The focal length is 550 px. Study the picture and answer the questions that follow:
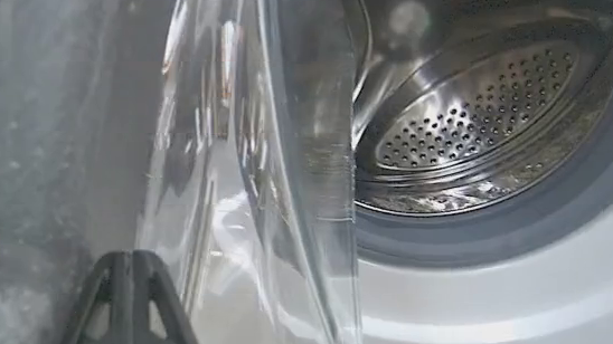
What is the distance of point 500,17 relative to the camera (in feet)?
2.423

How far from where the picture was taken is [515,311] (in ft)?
1.941

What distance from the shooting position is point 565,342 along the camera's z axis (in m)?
0.581

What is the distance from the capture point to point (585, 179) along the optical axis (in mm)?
545

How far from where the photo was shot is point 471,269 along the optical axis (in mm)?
582

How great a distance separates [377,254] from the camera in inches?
22.93

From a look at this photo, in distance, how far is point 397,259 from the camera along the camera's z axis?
22.98 inches

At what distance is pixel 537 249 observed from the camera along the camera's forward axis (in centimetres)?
56.8
